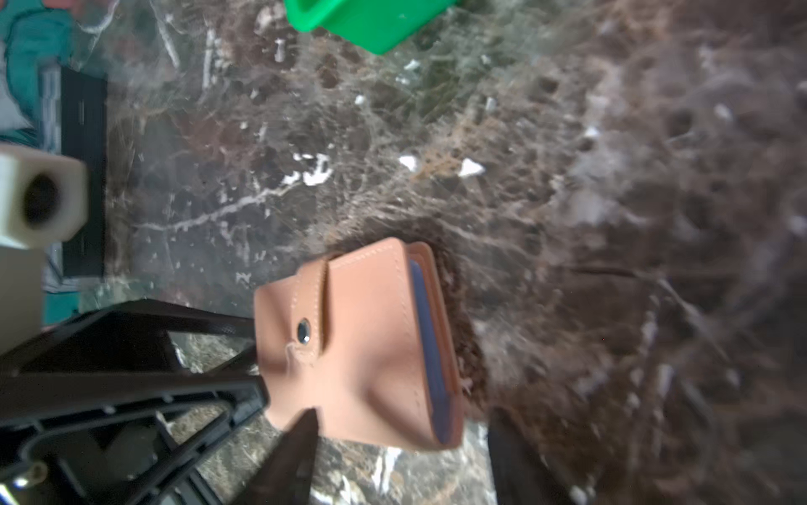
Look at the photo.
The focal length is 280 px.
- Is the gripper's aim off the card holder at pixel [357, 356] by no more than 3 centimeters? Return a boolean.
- true
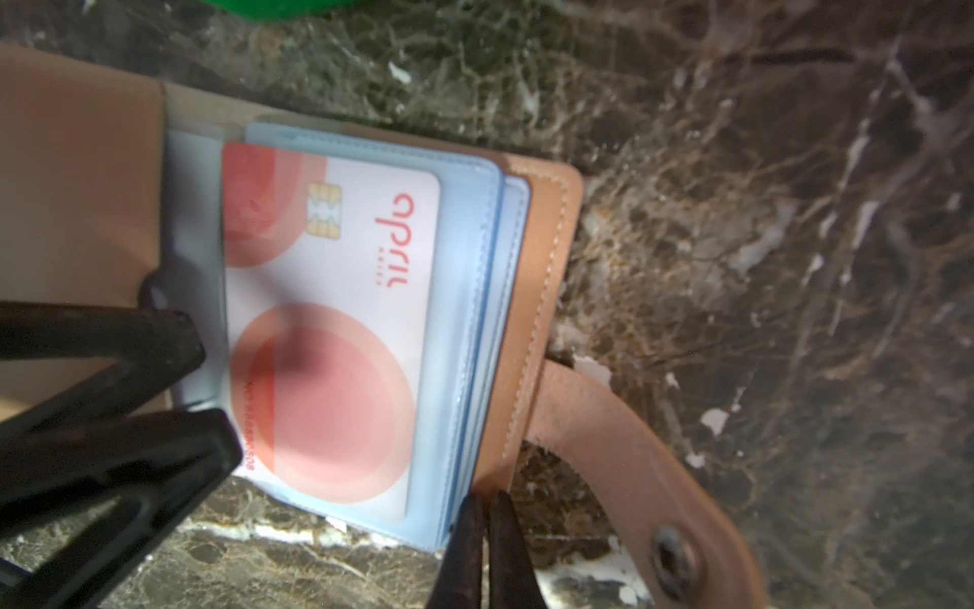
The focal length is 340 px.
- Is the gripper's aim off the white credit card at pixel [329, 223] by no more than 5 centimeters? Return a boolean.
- false
